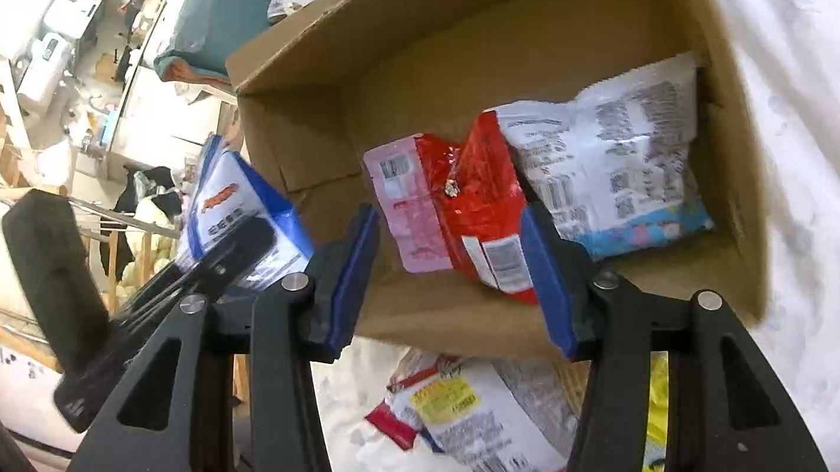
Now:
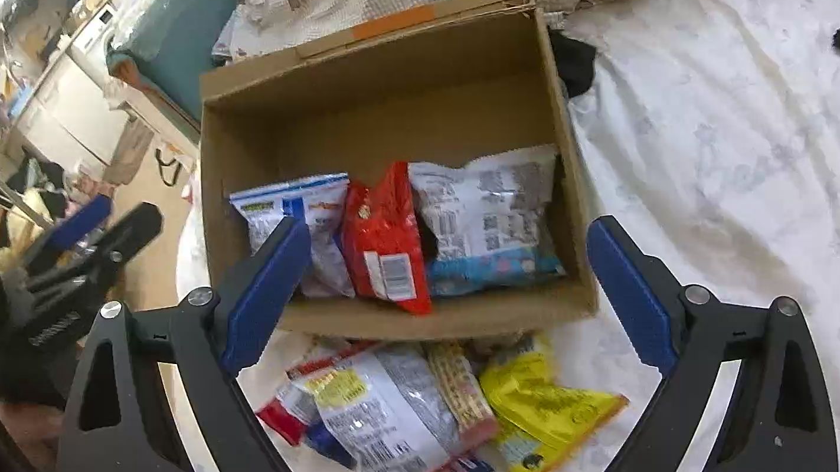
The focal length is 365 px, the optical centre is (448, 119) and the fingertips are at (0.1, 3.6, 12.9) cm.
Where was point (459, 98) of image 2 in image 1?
[550, 3]
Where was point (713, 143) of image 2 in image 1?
out of view
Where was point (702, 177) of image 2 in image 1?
out of view
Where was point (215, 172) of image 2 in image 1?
[273, 166]
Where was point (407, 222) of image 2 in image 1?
[510, 193]
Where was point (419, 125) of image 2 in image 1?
[506, 52]
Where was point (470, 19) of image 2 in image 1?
out of view
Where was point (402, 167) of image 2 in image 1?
[491, 119]
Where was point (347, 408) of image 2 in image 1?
[456, 421]
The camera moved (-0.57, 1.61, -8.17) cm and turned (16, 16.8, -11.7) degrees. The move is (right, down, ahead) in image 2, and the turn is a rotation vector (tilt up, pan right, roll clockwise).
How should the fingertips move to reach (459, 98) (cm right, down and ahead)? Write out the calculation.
Match in image 1: (550, 3)
Lens distortion: too large to triangulate
Depth by eye ~ 31.5 cm
Right of the camera = (x - centre x) * depth / focal length = (459 - 448) * 31.5 / 365 = 0.9 cm
Down from the camera = (y - centre y) * depth / focal length = (98 - 119) * 31.5 / 365 = -1.8 cm
From the fingertips = (right, down, depth) - fingertips = (0.9, -1.8, 31.5) - (0.1, 3.6, 12.9) = (0.8, -5.4, 18.6) cm
Would the fingertips close on that exact spot? no
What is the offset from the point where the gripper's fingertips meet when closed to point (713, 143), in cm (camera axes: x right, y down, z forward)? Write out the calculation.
Match in image 1: out of view, so can't triangulate
Depth by eye ~ 25.6 cm
Right of the camera ~ 23.1 cm
Down from the camera ~ 2.1 cm
From the fingertips = (right, down, depth) - fingertips = (23.1, 2.1, 25.6) - (0.1, 3.6, 12.9) = (23.0, -1.5, 12.7) cm
Would the fingertips close on that exact spot? no
